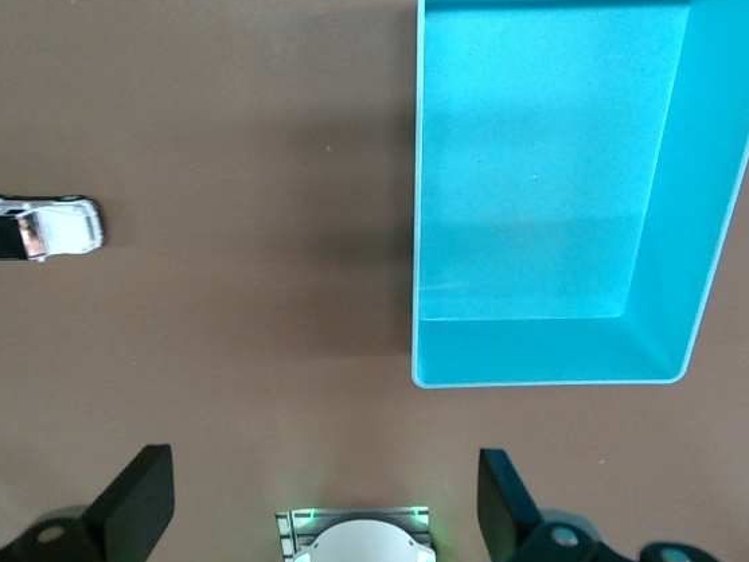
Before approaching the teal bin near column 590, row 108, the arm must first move 21.2 centimeters to the right and 16.9 centimeters up.
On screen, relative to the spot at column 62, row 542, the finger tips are higher.
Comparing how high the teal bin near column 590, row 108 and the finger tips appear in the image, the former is higher.
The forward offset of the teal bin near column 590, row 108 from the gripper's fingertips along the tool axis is 30.9 centimeters.
